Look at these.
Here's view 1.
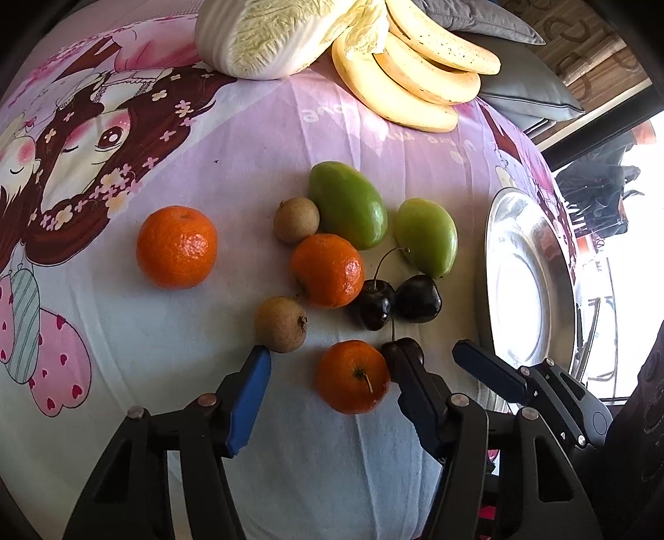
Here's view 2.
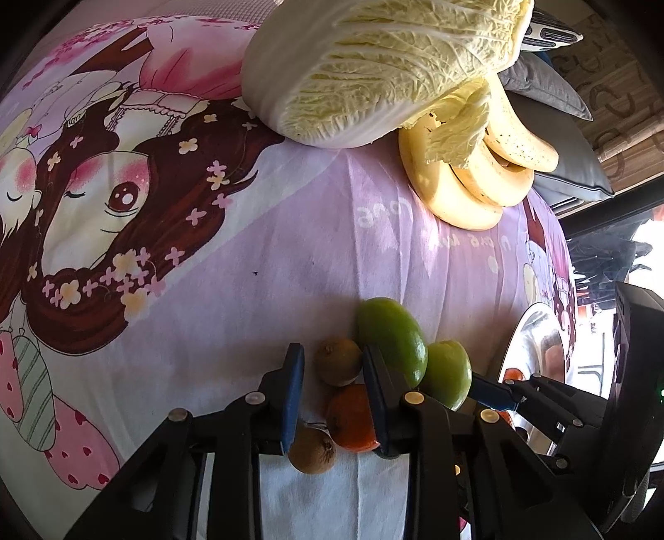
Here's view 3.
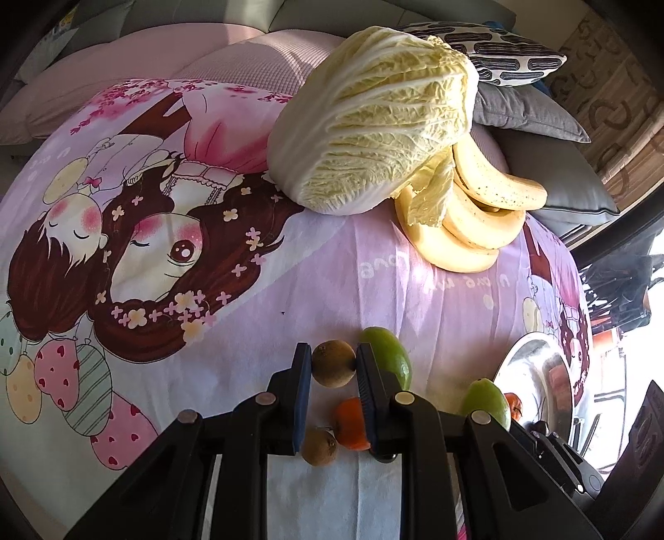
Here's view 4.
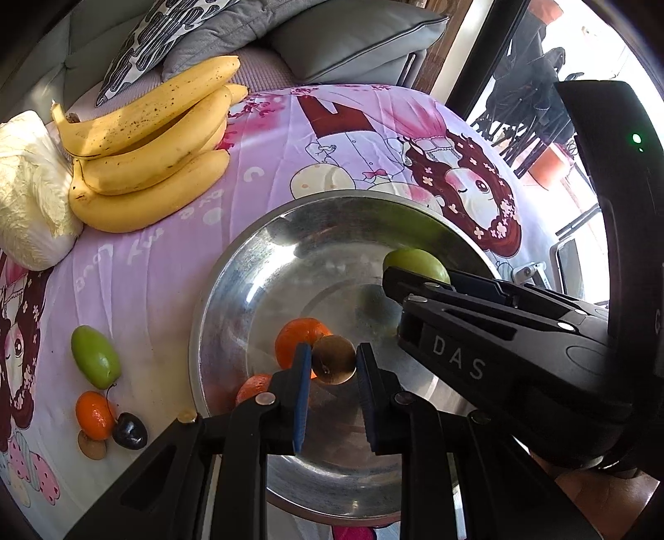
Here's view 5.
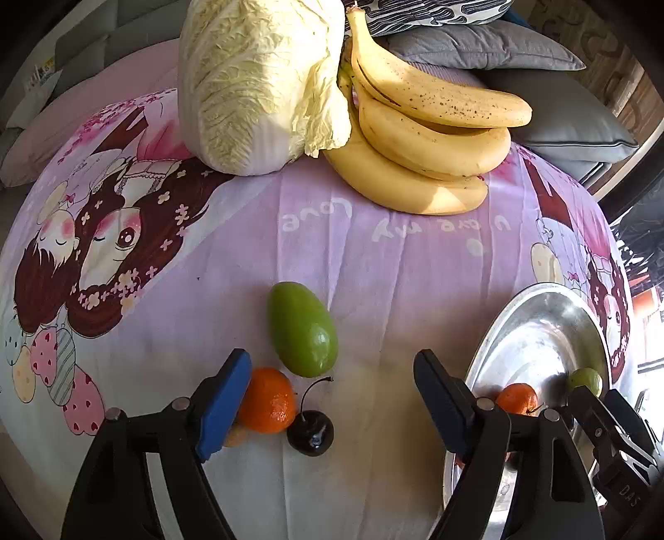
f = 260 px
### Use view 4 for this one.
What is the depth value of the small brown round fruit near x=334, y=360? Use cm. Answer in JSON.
{"answer_cm": 12.0}

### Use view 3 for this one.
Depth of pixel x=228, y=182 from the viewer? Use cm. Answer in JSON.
{"answer_cm": 20.1}

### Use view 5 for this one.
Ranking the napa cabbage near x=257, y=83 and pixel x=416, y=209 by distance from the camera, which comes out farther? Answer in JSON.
{"answer": "pixel x=416, y=209"}

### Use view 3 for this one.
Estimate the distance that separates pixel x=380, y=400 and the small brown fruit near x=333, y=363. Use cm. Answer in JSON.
{"answer_cm": 4.3}

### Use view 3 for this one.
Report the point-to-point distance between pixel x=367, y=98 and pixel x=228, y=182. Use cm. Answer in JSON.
{"answer_cm": 14.9}

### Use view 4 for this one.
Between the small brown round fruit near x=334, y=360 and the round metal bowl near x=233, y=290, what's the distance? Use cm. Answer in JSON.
{"answer_cm": 8.0}

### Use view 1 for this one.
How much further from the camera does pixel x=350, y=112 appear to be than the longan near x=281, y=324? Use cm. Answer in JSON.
{"answer_cm": 6.2}

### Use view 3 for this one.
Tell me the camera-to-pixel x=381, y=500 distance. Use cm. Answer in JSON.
{"answer_cm": 14.3}

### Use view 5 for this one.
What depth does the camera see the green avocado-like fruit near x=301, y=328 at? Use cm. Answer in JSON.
{"answer_cm": 13.1}

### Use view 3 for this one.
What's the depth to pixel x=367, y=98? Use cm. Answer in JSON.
{"answer_cm": 10.1}

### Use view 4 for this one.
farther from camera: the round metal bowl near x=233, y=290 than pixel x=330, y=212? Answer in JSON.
{"answer": false}

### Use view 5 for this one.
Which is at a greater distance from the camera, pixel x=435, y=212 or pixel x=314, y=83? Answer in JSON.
{"answer": "pixel x=435, y=212"}

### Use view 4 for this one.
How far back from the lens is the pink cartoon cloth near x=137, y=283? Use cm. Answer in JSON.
{"answer_cm": 16.3}

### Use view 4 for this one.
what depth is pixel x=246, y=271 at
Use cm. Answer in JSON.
{"answer_cm": 16.2}

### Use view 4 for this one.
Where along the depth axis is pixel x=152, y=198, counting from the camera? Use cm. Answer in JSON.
{"answer_cm": 17.2}

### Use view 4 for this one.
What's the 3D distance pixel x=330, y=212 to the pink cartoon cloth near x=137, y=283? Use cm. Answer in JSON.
{"answer_cm": 16.6}

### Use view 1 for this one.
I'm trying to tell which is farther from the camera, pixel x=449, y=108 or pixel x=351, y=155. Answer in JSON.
{"answer": "pixel x=449, y=108"}

